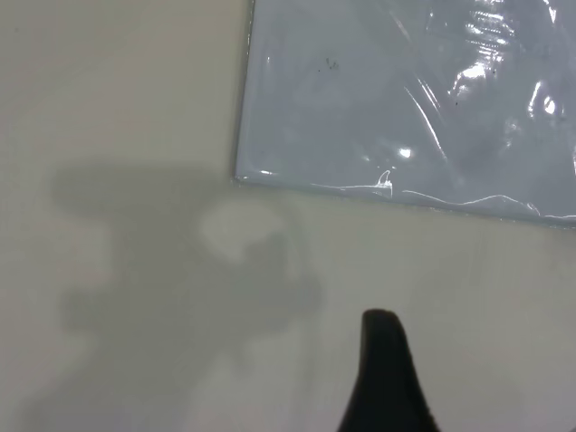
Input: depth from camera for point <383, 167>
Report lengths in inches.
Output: 15 inches
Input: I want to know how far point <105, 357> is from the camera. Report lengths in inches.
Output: 13 inches
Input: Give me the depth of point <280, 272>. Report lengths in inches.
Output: 14 inches
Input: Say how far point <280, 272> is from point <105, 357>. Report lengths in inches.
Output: 5 inches
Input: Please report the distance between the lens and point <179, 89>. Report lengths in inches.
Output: 14 inches
